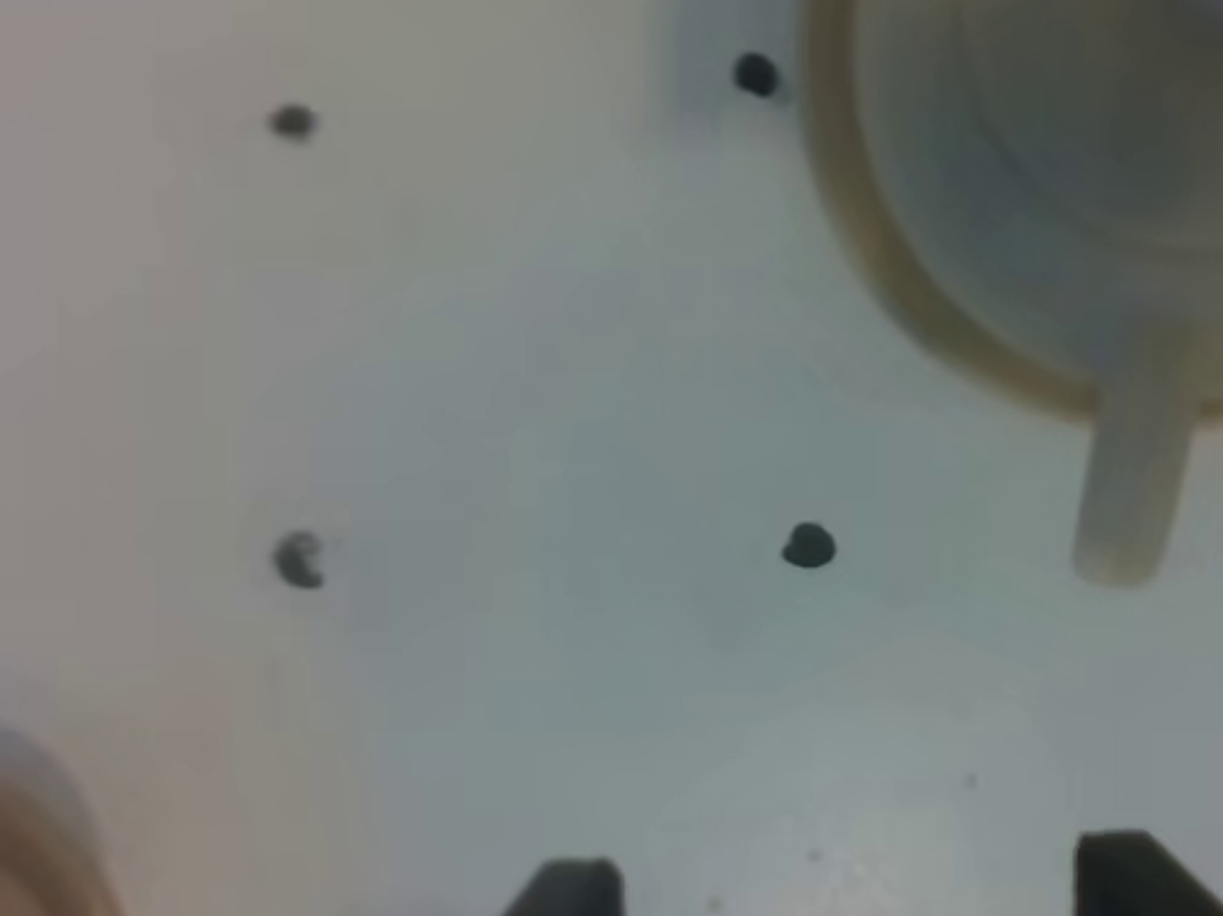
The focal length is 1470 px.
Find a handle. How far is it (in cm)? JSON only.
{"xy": [1149, 403], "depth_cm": 16.4}
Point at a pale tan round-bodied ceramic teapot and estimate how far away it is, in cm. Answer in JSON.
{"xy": [1192, 185], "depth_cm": 15.4}
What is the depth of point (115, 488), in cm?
25.3
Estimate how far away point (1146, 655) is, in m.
0.229
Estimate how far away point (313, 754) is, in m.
0.255
